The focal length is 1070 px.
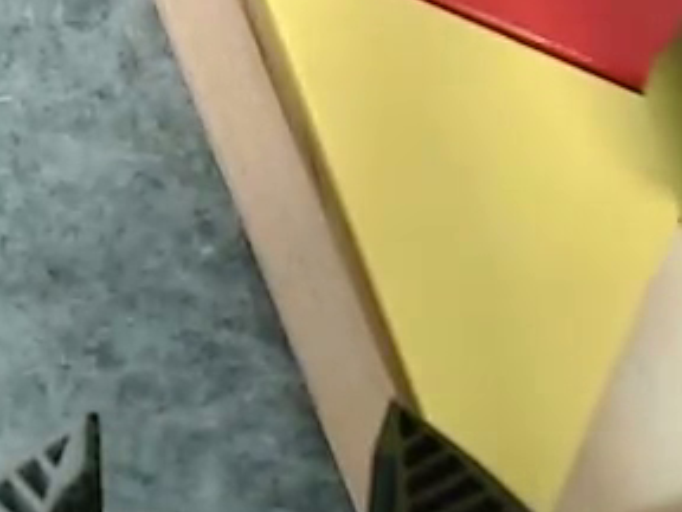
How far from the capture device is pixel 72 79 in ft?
0.46

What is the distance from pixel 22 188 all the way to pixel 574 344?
0.242 feet

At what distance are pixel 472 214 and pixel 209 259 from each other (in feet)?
0.11

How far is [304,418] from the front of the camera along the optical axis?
0.453ft

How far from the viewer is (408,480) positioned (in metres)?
0.12

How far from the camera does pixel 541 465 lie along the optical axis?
135mm

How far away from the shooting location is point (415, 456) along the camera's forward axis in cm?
12.0

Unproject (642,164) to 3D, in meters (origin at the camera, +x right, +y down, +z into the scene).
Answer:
(0.038, -0.011, 0.140)

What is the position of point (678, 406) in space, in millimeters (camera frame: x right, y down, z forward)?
(43, 19, 142)

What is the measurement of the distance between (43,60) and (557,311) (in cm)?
7.4

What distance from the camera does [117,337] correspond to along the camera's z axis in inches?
5.42

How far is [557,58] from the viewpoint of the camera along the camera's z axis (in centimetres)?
14.3

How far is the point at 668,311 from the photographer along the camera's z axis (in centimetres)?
14.3

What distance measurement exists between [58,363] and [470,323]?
0.175 feet

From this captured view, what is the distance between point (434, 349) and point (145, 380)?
37 mm

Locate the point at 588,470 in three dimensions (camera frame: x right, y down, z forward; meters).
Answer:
(0.031, 0.027, 0.140)

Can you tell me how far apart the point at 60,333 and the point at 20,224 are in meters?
0.02

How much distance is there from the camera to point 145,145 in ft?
0.46
